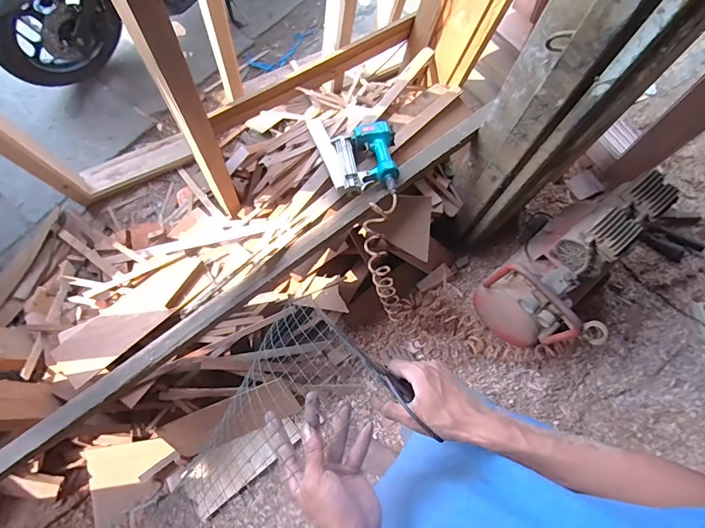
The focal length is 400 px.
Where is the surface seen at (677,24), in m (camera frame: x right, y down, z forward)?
(0.474, -0.350, 0.587)

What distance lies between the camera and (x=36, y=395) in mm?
977

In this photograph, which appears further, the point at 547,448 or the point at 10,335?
the point at 10,335

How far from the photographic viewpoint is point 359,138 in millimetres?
1087

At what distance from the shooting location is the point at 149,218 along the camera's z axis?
1.551 meters

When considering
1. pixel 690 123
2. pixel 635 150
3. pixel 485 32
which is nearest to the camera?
pixel 485 32

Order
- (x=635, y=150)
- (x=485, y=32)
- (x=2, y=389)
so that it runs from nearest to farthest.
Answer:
(x=2, y=389), (x=485, y=32), (x=635, y=150)

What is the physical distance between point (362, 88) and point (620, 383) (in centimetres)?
126.6

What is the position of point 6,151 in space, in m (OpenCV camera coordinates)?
(-0.896, -0.292, 1.040)

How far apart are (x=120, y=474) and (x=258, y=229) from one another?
87.6 cm

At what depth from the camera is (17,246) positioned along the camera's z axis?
1440 millimetres

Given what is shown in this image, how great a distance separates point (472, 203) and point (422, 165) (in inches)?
10.71

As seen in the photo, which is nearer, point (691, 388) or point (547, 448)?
point (547, 448)

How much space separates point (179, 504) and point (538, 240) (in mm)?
1395

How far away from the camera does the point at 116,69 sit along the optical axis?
176.8 cm

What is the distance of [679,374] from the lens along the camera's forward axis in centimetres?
134.9

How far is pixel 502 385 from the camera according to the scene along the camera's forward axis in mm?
1281

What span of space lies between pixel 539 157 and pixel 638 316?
0.863 m

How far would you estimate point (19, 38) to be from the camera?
4.731 feet

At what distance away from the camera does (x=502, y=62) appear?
163.2 cm

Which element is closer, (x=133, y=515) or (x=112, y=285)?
(x=112, y=285)

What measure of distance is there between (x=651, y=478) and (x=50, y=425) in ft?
3.479

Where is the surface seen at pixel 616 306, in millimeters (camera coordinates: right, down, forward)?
(931, 150, 1424)
